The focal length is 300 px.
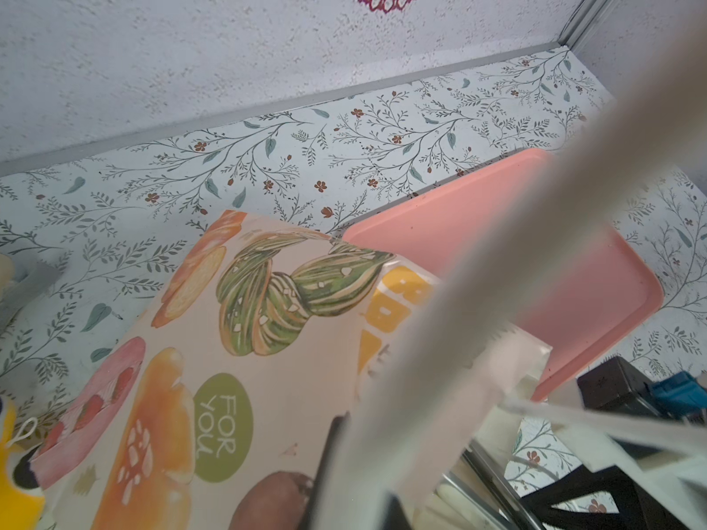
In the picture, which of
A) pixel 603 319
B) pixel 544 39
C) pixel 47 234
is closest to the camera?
pixel 47 234

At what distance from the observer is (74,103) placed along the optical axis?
1.206 feet

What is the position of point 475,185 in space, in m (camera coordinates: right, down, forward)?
(0.180, -0.111, 0.441)

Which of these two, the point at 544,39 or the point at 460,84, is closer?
the point at 460,84

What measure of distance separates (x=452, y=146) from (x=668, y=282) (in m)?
0.36

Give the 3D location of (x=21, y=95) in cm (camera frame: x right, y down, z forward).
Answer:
(-38.3, -18.4, 33.9)

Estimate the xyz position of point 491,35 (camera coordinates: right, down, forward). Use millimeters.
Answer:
(265, -412, 570)

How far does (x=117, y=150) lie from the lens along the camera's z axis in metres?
0.39

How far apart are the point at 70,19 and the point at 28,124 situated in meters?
0.14

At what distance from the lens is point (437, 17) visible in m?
0.49

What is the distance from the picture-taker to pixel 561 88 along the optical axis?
56.0cm

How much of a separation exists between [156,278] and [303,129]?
27.3 centimetres

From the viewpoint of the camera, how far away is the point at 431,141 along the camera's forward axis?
468mm

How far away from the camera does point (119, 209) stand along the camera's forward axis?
1.188 ft

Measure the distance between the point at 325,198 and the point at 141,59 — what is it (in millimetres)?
271

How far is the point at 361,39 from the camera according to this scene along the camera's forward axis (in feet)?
1.52

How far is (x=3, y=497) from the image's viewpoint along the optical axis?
21.1cm

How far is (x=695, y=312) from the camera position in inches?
16.30

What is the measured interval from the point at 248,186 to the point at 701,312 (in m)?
0.64

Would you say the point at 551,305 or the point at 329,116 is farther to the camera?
the point at 329,116

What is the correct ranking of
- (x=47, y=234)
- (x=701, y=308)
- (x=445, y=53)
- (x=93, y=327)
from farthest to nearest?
(x=445, y=53)
(x=701, y=308)
(x=47, y=234)
(x=93, y=327)

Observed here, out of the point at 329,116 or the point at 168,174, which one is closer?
the point at 168,174

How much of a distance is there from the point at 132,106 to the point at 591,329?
0.67m
